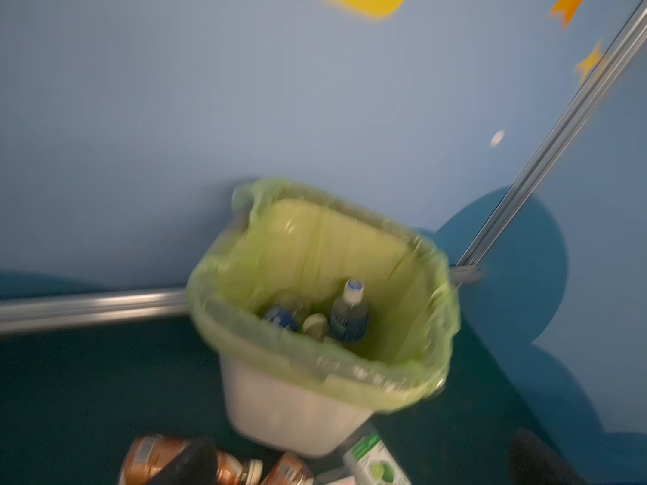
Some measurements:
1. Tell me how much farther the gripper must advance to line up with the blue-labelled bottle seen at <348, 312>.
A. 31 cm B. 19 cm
A. 31 cm
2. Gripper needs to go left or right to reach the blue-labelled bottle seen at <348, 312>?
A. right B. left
B. left
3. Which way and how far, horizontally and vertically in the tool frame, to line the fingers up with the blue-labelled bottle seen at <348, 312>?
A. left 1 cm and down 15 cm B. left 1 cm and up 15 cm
A. left 1 cm and down 15 cm
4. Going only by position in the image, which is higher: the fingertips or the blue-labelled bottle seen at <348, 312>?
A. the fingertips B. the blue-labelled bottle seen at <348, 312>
B. the blue-labelled bottle seen at <348, 312>
